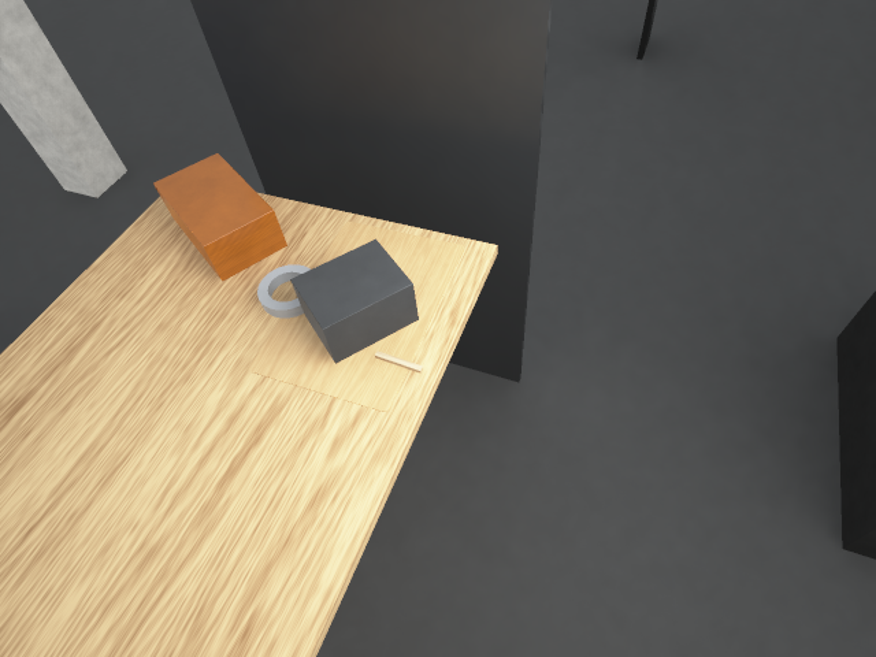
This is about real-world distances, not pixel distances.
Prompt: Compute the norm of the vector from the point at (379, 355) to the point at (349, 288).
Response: About 0.127 meters.

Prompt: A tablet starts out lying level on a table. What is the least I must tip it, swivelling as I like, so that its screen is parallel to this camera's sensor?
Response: About 38°.

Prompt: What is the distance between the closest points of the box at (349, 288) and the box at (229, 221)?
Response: About 0.188 meters.

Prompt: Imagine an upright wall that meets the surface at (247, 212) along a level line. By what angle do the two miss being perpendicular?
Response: About 0°.

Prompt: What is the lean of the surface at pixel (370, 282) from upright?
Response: About 90°.

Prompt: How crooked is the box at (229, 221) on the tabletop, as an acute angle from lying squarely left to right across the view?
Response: About 51°.

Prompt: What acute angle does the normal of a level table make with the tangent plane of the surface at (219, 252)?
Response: About 0°.

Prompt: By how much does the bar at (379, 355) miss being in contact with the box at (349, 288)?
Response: About 0.022 meters.

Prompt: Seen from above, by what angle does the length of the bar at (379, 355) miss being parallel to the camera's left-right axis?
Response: About 24°.

